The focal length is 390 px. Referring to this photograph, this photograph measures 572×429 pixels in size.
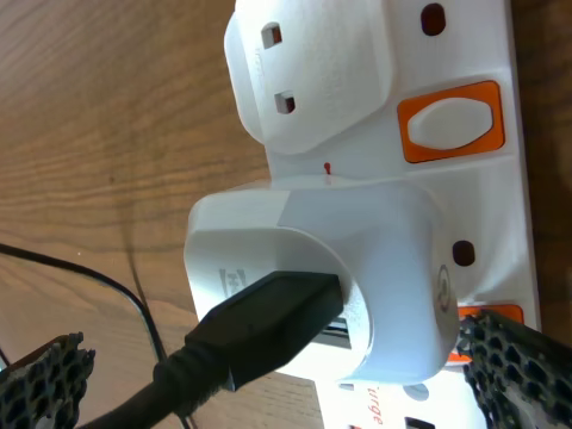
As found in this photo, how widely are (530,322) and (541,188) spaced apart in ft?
0.114

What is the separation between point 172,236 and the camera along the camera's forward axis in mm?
201

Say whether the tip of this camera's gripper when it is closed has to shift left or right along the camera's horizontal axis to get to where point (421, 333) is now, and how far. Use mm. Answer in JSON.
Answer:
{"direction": "right", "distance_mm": 33}

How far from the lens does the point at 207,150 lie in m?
0.170

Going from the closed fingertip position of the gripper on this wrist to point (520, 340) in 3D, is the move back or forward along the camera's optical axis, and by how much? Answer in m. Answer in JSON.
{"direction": "back", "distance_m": 0.018}

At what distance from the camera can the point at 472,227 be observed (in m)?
0.095

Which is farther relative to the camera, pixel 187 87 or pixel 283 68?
pixel 187 87

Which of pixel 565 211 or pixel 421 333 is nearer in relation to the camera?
pixel 421 333

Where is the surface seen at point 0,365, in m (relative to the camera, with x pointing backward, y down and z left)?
(-0.455, 0.187, 0.354)

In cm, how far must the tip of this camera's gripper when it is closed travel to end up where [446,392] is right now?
5.3

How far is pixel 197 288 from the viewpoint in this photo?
10.5 centimetres

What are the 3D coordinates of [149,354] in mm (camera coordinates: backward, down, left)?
(-248, 92, 89)

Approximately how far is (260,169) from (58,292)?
0.244m

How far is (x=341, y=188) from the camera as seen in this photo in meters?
0.085

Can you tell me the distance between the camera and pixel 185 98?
0.169 metres

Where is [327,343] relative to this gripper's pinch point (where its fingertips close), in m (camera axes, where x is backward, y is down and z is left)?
(0.011, -0.007, -0.015)

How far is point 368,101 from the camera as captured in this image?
9.7 cm

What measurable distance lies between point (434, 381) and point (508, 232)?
0.149 feet

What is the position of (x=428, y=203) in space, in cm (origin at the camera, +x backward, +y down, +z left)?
(-8.2, -0.2, -2.9)

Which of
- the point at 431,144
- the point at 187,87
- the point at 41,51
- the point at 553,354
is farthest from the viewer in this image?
the point at 41,51

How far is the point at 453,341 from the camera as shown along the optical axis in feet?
0.277

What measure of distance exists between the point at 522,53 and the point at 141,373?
272 millimetres

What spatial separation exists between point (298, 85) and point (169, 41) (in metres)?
0.090

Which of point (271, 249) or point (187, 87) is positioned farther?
point (187, 87)

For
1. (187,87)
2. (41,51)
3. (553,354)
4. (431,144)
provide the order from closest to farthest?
(553,354), (431,144), (187,87), (41,51)

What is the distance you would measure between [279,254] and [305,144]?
0.039 m

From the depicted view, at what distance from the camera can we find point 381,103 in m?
0.095
